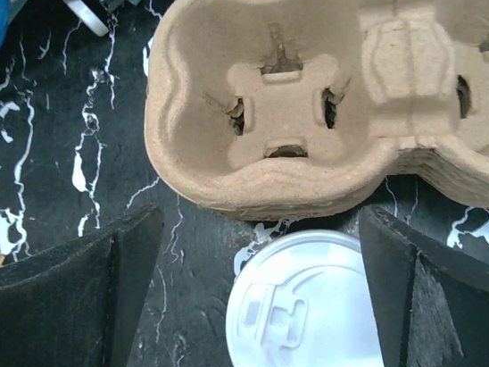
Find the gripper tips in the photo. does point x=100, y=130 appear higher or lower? higher
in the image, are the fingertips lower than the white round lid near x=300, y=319 no
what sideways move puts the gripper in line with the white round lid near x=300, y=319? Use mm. right 17
